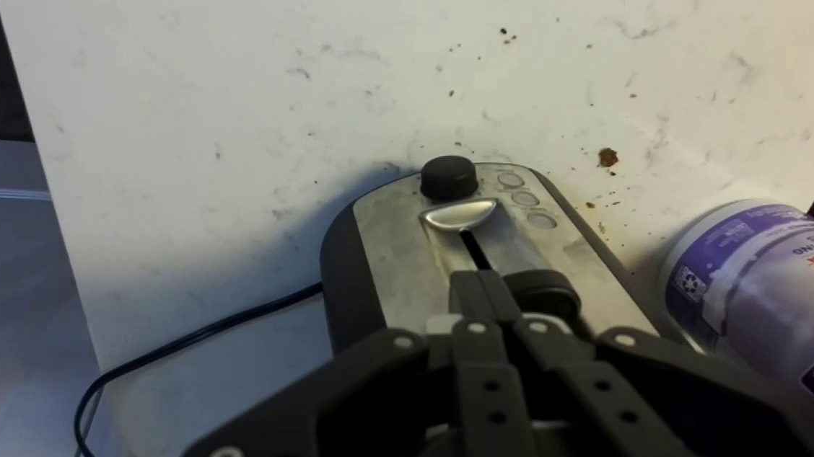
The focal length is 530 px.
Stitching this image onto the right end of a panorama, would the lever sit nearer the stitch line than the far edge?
No
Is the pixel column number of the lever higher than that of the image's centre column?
Yes
